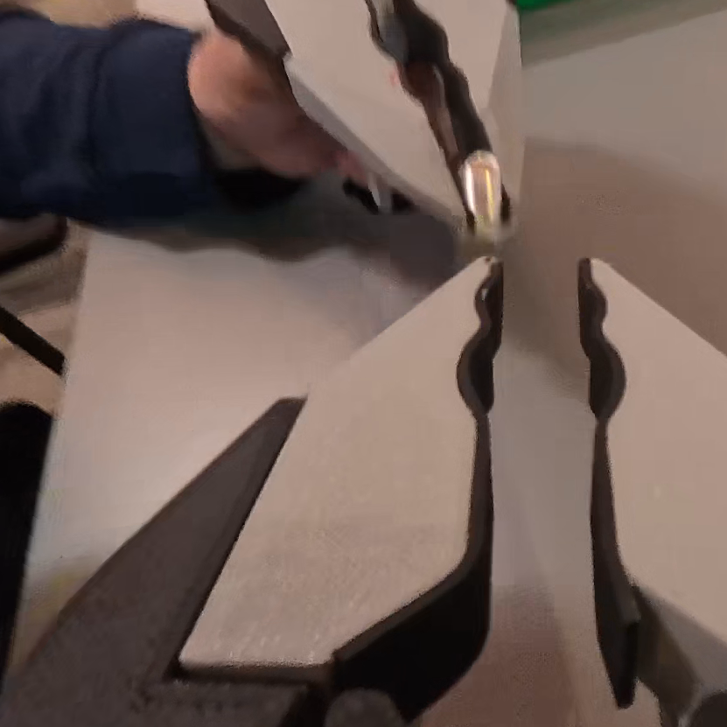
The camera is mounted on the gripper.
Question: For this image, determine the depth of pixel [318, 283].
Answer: 0.331m.

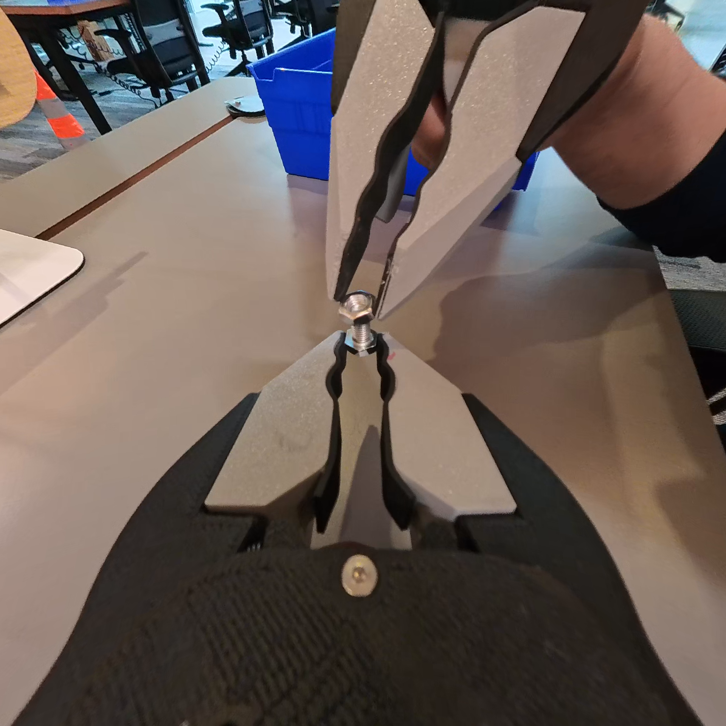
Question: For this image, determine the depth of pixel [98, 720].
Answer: 0.037m.

